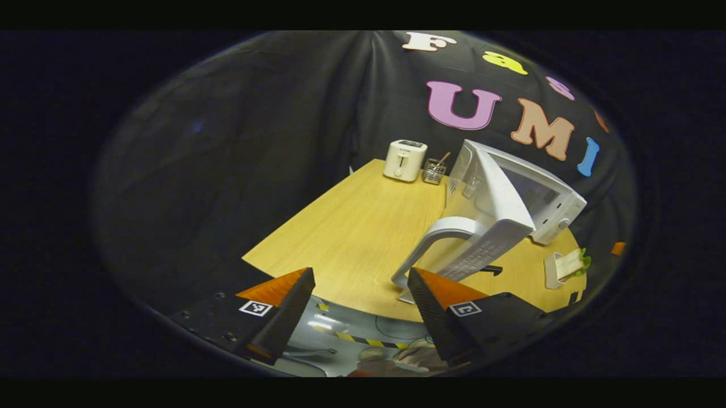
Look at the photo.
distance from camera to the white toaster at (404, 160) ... 62.6 cm
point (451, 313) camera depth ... 6.8 cm
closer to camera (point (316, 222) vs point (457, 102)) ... point (316, 222)
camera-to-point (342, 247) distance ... 36.2 cm
